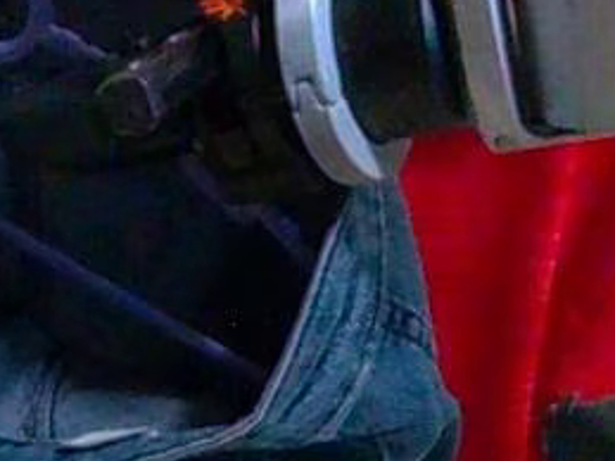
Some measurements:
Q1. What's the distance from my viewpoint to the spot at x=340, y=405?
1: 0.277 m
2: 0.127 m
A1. 1

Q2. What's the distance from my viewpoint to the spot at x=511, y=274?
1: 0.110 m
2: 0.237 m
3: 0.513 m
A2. 3

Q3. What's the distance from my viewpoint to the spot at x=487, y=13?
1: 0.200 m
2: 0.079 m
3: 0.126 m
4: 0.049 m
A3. 1

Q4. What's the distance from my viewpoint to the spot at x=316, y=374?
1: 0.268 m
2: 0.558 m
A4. 1

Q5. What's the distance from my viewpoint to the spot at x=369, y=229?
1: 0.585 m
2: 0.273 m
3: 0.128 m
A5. 2

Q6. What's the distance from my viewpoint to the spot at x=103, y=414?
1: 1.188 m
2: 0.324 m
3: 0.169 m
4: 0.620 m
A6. 2

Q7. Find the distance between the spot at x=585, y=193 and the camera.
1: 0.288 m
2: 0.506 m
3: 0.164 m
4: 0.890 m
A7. 2

